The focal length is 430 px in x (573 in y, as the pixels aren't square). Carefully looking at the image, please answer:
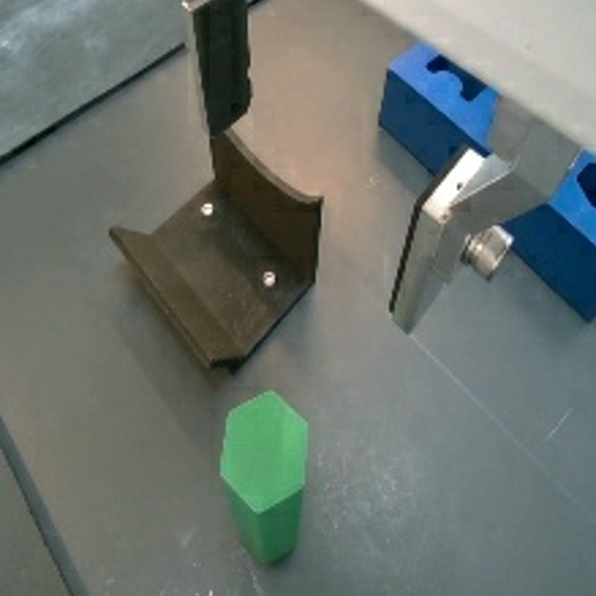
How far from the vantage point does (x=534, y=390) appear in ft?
1.024

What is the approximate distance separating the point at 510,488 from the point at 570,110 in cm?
26.9

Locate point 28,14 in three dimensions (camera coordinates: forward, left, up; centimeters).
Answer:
(39.1, 25.9, 20.4)

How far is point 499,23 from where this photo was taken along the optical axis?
0.063 meters

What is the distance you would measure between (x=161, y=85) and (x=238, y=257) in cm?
20.0

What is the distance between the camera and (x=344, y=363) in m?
0.317

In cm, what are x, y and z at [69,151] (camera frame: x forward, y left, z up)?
(40.0, 22.1, 10.7)

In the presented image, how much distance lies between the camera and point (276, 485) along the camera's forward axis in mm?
180

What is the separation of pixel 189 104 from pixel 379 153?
7.81 inches

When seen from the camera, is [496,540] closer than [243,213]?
Yes

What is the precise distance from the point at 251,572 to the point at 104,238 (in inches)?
9.26

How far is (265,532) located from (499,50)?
18.2cm

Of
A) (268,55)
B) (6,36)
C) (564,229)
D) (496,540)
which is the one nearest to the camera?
(496,540)

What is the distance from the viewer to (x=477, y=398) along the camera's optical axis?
1.012 ft

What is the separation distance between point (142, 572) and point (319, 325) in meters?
0.171

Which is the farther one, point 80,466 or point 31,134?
point 31,134

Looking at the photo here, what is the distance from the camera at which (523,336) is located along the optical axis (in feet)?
1.086

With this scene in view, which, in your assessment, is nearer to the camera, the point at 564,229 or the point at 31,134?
the point at 564,229

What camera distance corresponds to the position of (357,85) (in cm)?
45.1

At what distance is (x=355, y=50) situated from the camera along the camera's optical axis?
0.478m

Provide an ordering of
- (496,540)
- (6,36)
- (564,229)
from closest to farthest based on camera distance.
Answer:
1. (496,540)
2. (564,229)
3. (6,36)

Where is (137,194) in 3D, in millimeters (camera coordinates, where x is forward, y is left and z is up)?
(379, 146, 71)

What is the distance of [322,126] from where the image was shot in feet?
1.388
